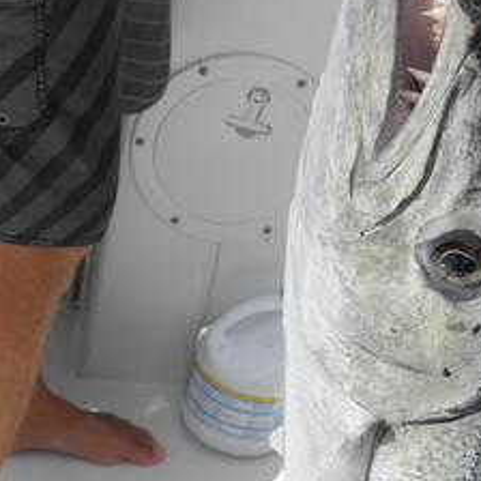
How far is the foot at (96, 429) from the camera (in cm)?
151.7
